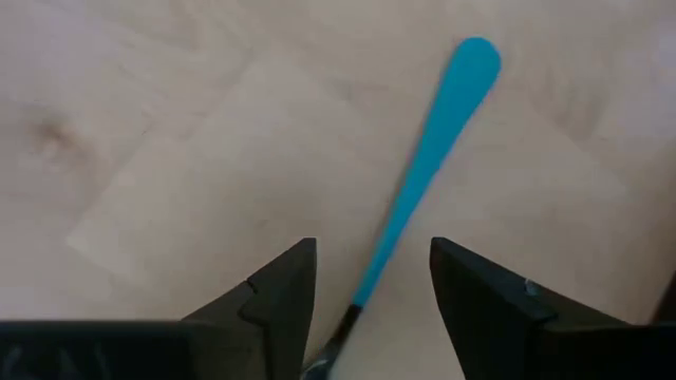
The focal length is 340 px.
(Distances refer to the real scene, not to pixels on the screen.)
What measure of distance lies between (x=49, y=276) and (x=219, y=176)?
61 millimetres

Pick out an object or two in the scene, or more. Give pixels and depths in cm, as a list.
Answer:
- blue-handled spoon [429, 158]: 13.1 cm

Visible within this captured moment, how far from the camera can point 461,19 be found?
0.137m

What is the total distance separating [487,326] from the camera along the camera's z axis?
7.3cm

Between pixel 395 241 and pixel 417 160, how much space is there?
0.103 ft

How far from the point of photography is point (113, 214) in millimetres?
112

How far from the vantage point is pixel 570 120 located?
144 mm

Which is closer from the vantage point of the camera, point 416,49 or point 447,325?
point 447,325

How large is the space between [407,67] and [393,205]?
5.4 centimetres

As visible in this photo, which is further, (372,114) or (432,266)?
(372,114)

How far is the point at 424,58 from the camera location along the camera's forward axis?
0.133 m

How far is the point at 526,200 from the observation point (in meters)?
0.139

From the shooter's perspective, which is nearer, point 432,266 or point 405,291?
point 432,266

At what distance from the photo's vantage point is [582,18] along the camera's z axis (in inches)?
5.80

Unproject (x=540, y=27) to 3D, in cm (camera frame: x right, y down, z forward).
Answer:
(8.5, -6.9, 14.3)

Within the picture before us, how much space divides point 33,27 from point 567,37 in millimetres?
200

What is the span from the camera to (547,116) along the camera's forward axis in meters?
0.142

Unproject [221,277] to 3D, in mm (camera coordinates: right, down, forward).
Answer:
(-40, 29, 117)
